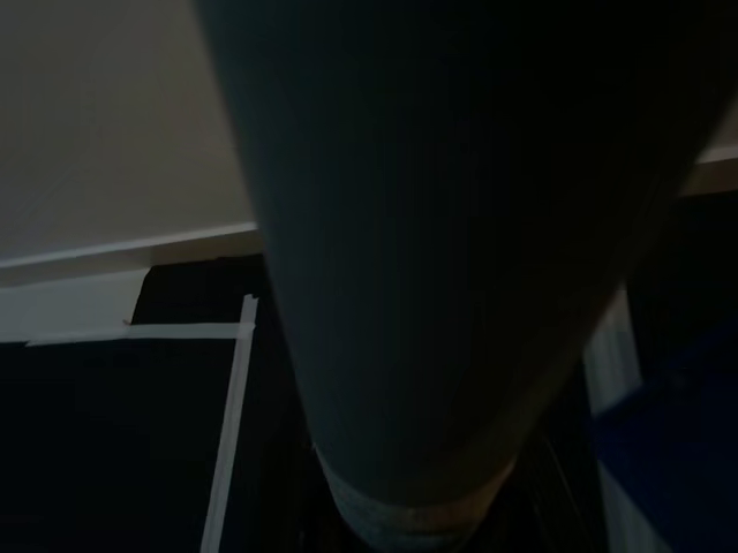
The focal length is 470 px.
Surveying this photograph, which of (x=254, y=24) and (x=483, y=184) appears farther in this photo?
(x=254, y=24)

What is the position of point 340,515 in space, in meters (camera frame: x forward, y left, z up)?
(0.065, 0.004, -0.033)

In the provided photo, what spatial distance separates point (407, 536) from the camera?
6.3 centimetres

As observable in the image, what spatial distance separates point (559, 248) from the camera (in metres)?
0.044

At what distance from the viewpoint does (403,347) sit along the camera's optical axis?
48 millimetres

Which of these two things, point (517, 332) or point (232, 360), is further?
point (232, 360)

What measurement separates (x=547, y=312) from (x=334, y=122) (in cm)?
3.5

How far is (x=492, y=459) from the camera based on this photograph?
0.059m

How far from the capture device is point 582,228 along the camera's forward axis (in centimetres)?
4.3

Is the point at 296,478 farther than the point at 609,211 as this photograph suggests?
Yes

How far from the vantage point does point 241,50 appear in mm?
67

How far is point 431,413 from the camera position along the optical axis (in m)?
0.052

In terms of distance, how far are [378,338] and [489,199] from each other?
18mm

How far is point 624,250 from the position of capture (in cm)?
4.7

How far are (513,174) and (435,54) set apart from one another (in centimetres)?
1.2

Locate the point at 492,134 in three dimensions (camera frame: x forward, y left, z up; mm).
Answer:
(41, -11, 12)

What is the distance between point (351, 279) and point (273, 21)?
0.028 meters

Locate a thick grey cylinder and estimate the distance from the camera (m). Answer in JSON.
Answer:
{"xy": [462, 289], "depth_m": 0.045}
